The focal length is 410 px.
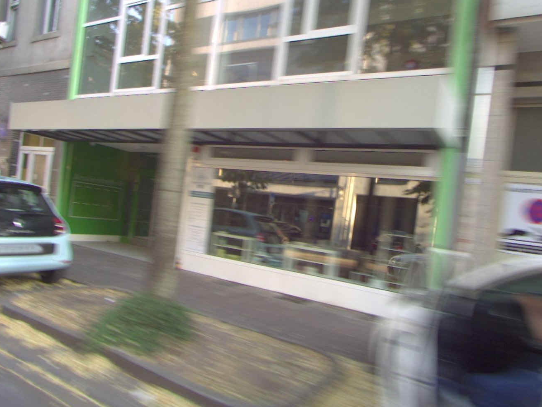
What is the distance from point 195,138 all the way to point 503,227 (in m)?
5.58

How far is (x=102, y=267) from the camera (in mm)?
7926

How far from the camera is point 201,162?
28.0 ft

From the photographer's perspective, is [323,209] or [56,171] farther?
[323,209]

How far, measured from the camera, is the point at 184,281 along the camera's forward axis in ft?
24.4

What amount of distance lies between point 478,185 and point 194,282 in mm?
4946

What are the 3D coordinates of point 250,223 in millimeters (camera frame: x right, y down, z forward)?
(-696, 660, 13776)

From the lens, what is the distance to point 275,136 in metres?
7.33

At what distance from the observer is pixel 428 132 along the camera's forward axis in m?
5.10

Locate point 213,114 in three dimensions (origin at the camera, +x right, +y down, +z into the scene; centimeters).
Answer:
(-91, -136, 661)

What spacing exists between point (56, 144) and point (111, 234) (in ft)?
9.14

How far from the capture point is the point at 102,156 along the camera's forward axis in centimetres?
1173

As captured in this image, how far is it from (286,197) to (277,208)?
1.63 ft

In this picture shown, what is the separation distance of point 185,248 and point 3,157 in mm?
7999

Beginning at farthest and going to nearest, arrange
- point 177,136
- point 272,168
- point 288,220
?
point 288,220 → point 272,168 → point 177,136

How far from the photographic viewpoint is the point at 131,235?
12167 mm

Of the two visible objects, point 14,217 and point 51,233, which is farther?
point 51,233

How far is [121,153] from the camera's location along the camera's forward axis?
40.1 ft

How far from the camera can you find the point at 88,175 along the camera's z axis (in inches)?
447

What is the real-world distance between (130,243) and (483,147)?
9899 millimetres

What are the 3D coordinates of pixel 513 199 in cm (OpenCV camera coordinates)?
(389, -5, 645)

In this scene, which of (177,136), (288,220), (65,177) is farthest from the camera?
(288,220)

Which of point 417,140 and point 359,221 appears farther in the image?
point 359,221
